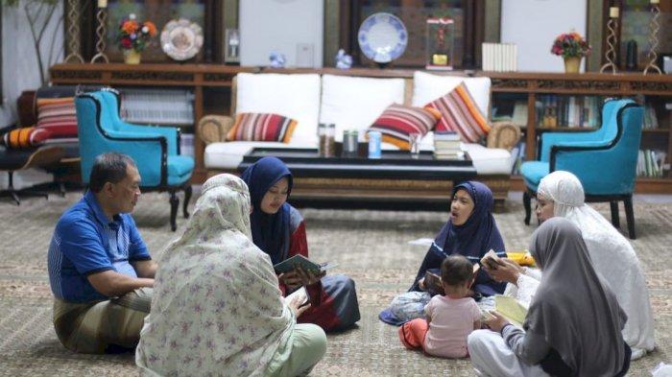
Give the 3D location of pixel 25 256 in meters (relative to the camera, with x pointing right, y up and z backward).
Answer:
(-1.85, -0.41, -6.94)

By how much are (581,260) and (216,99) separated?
24.2 ft

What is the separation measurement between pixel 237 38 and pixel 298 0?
2.30ft

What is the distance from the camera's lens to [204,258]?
375cm

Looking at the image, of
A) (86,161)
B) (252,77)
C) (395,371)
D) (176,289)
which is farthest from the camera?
(252,77)

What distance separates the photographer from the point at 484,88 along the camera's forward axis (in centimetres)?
960

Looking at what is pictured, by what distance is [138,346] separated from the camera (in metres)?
3.94

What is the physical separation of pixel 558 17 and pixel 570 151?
113 inches

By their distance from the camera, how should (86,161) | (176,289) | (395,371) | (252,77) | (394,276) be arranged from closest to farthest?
(176,289)
(395,371)
(394,276)
(86,161)
(252,77)

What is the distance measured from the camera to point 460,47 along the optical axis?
10.7 meters

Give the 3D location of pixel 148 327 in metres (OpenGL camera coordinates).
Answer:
(-0.62, -0.46, -3.84)

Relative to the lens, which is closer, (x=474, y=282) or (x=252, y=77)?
(x=474, y=282)

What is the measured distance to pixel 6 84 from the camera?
33.3ft

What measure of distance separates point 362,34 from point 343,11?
32 cm

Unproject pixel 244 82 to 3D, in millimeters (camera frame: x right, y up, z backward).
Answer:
(-762, 878, -9695)

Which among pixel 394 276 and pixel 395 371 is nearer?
pixel 395 371

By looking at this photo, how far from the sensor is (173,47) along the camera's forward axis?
10375mm

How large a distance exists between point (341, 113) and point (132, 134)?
6.52 ft

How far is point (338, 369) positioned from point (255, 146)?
4470 millimetres

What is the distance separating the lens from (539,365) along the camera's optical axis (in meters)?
3.82

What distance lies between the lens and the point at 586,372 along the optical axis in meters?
3.68

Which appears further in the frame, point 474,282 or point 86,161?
point 86,161

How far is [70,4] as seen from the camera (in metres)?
10.5
